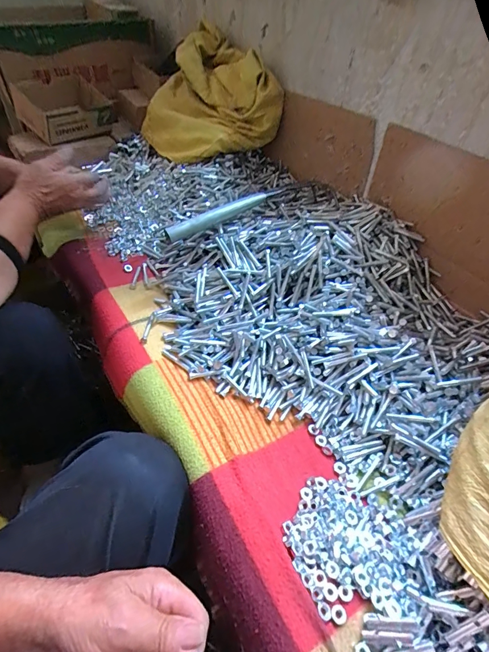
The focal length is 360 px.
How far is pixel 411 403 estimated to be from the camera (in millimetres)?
451

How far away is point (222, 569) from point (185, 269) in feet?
1.412

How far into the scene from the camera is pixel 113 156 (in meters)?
0.903

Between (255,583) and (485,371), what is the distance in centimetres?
39.6

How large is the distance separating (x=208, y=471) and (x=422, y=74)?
587mm

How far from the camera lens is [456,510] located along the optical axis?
1.109 feet

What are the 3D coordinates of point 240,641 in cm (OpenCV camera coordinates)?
(-0.3, 29.4, 33.7)

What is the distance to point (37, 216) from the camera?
62.2 centimetres

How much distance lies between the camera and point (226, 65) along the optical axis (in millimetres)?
700

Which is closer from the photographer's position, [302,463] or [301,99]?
[302,463]

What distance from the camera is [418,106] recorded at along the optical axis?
0.511m

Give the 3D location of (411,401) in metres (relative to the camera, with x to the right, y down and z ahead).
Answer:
(0.208, 0.094, 0.451)

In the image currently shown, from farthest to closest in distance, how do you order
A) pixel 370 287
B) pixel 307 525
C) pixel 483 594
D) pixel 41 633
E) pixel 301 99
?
pixel 301 99 → pixel 370 287 → pixel 307 525 → pixel 483 594 → pixel 41 633

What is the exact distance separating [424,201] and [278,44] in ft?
1.341

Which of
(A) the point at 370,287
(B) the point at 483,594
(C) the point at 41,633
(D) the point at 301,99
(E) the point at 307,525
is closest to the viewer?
(C) the point at 41,633

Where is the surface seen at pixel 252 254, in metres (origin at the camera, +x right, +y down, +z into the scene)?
(0.013, -0.115, 0.579)

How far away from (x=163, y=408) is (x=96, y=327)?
19.9 cm

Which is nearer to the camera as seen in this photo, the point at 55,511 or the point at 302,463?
the point at 55,511

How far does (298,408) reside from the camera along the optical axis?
481mm

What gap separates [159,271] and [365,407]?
16.13 inches

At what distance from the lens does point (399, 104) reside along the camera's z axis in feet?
1.755

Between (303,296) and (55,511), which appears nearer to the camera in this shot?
(55,511)

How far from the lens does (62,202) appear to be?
1.970 feet
